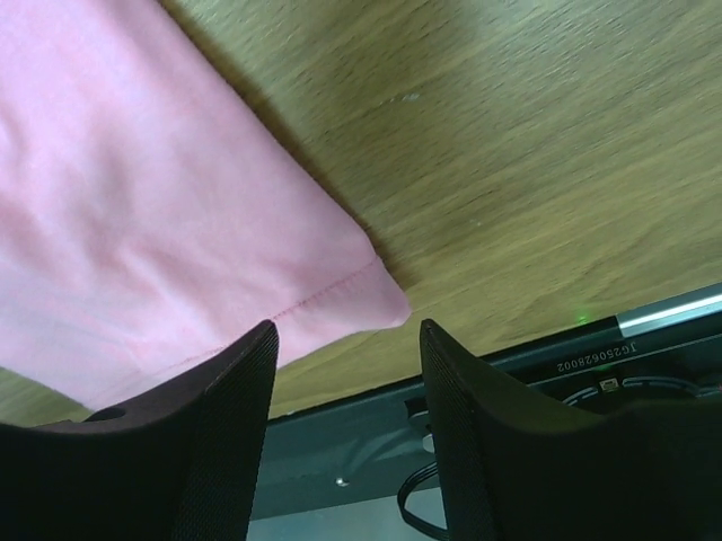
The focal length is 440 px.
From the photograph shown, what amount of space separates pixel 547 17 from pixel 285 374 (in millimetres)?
182

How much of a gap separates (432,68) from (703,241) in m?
0.115

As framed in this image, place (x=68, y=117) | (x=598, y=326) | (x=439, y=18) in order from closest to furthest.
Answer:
(x=439, y=18), (x=68, y=117), (x=598, y=326)

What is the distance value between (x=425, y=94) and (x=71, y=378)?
0.216 meters

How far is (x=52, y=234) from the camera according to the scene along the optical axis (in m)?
0.153

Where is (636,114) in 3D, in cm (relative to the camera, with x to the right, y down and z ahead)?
(7.6, -4.4, 12.2)

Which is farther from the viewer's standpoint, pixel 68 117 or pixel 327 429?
pixel 327 429

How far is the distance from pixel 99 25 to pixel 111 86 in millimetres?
16

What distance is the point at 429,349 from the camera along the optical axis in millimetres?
129

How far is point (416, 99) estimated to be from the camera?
0.122 m

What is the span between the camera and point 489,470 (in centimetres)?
6.8

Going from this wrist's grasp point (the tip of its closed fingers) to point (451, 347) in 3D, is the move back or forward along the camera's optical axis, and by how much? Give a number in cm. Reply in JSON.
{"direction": "back", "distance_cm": 3.2}

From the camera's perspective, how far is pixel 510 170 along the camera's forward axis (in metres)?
0.136

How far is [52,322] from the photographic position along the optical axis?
7.44 inches

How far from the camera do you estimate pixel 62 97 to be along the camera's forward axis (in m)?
0.125

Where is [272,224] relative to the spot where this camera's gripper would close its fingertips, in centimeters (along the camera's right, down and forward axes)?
(-2.5, -3.6, 0.2)

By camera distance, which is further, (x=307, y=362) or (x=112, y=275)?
(x=307, y=362)

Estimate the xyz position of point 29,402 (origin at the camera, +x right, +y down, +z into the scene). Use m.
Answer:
(-0.195, 0.076, 0.255)

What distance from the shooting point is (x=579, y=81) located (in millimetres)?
116

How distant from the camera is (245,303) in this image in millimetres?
167

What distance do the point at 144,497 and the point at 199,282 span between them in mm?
111

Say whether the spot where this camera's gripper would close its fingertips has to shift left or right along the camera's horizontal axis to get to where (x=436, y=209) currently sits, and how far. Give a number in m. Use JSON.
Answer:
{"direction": "right", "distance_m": 0.030}

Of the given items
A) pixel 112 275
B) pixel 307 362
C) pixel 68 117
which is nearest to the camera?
pixel 68 117

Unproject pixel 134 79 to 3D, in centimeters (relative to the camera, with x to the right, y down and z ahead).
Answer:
(-6.3, -5.3, 12.0)

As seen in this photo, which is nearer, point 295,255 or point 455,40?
point 455,40

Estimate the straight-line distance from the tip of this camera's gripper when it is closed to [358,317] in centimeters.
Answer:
1.8

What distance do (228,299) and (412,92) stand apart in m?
0.099
